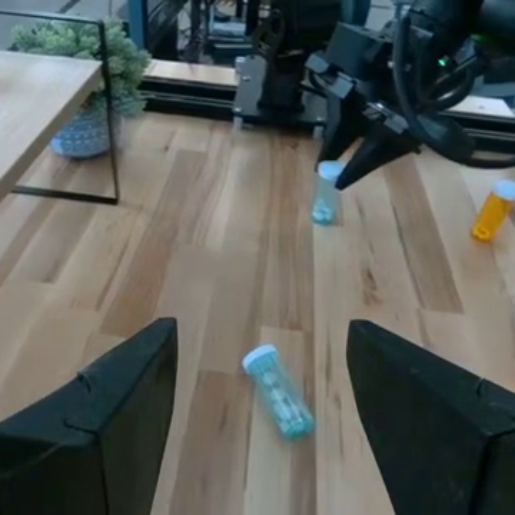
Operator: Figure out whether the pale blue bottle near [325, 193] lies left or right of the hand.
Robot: right
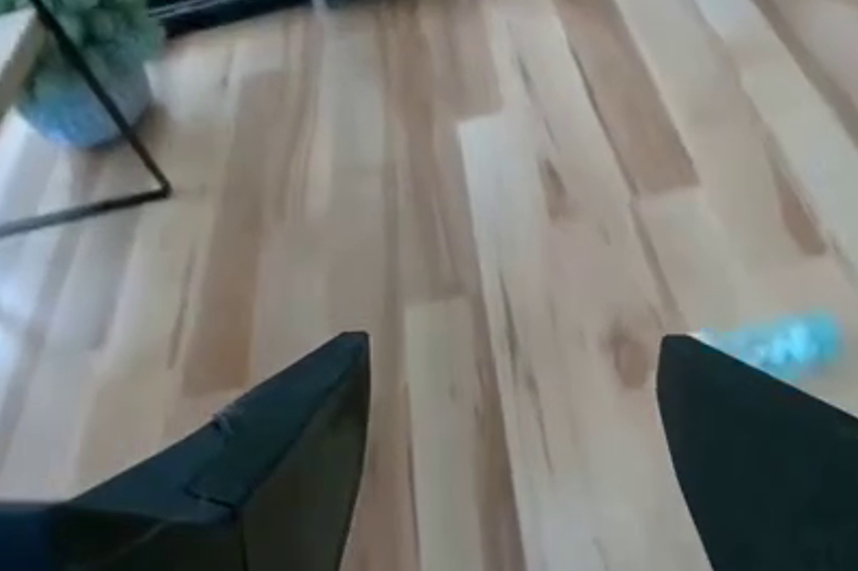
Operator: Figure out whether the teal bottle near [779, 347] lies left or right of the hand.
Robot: right
